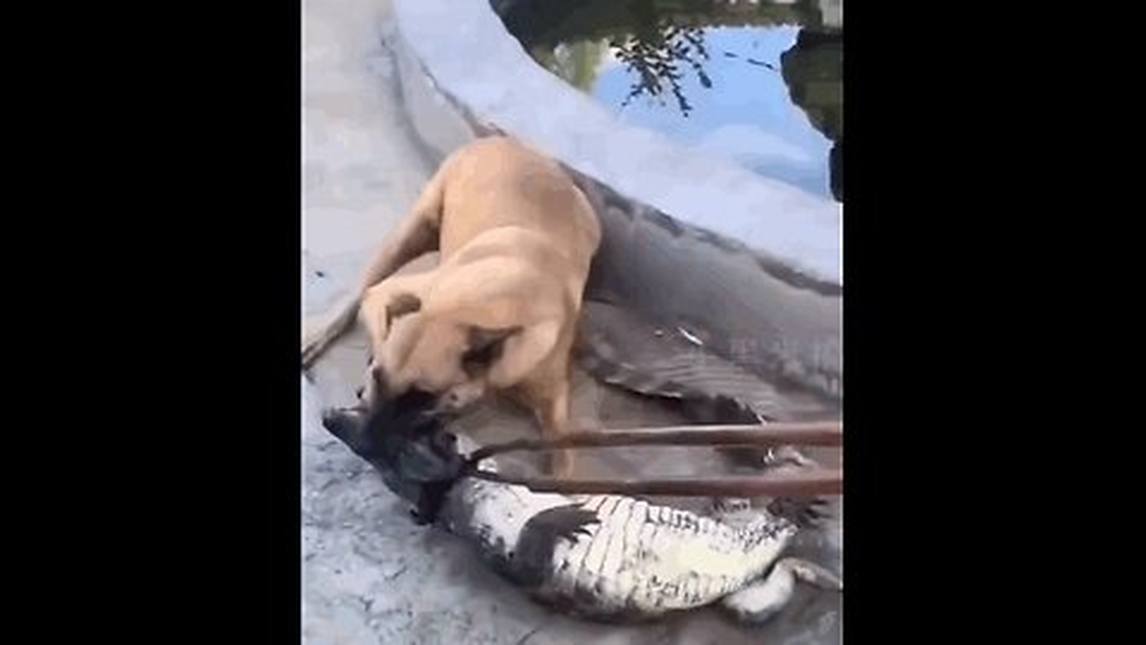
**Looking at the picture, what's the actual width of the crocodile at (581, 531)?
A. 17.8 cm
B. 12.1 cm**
A.

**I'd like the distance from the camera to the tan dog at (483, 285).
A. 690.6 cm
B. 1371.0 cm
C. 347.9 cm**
C.

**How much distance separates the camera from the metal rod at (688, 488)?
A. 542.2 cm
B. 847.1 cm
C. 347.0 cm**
C.

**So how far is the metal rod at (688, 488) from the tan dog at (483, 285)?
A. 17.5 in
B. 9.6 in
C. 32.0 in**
A.

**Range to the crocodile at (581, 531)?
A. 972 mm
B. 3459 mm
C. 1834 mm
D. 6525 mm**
B.

